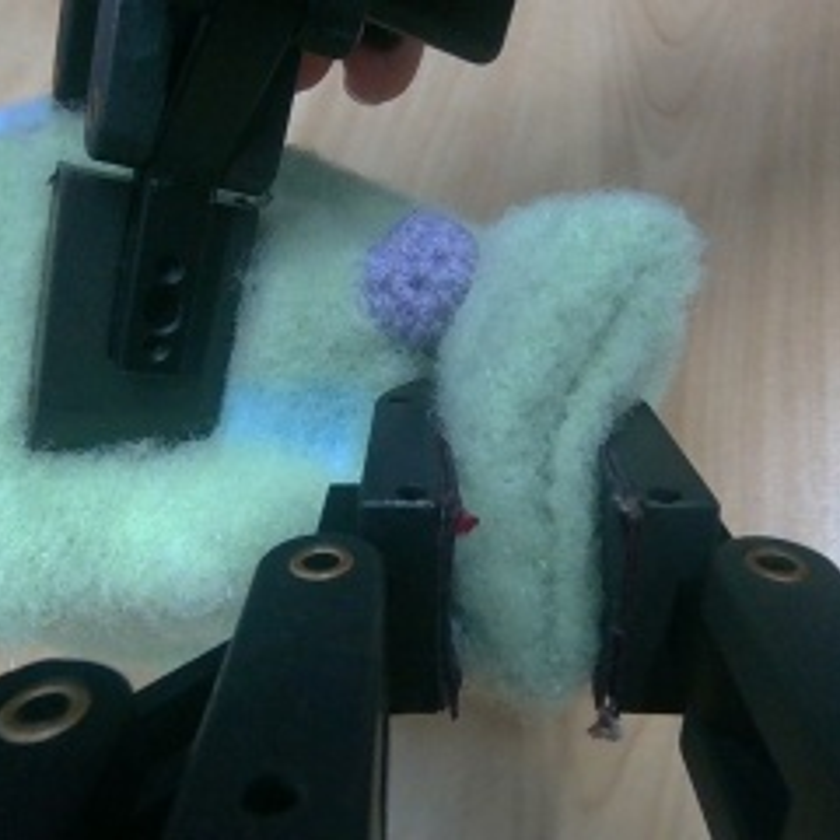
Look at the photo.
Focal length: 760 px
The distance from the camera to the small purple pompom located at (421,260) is 3.9 in.
